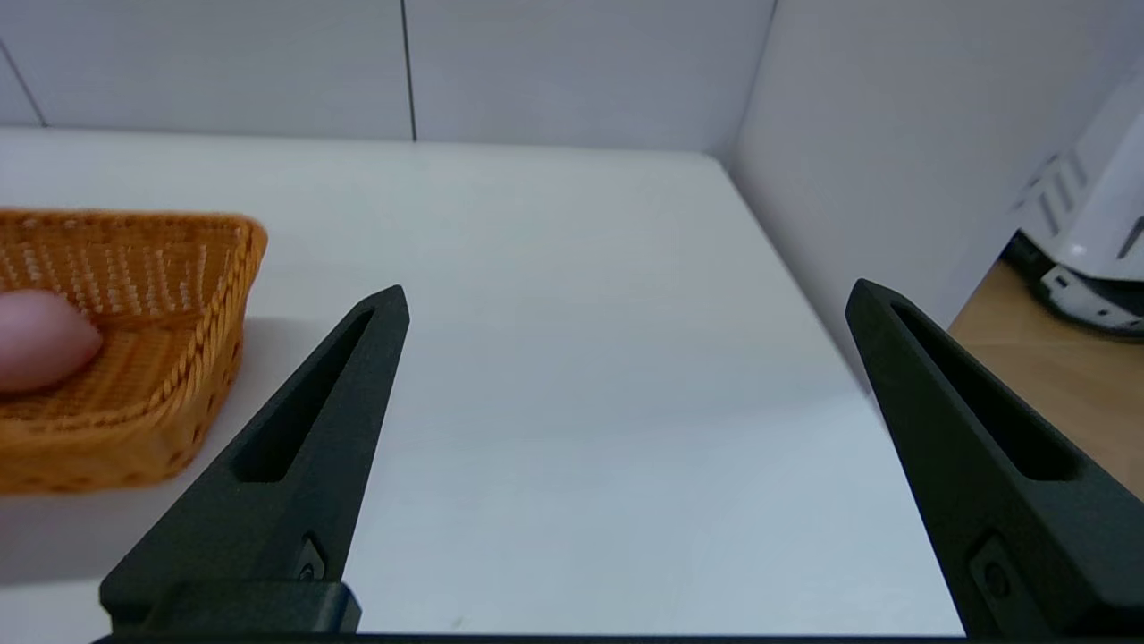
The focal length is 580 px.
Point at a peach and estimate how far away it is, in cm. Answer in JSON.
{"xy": [40, 339], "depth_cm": 34.8}
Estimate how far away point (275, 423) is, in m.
0.087
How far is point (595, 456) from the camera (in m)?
0.379
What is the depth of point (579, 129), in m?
0.716
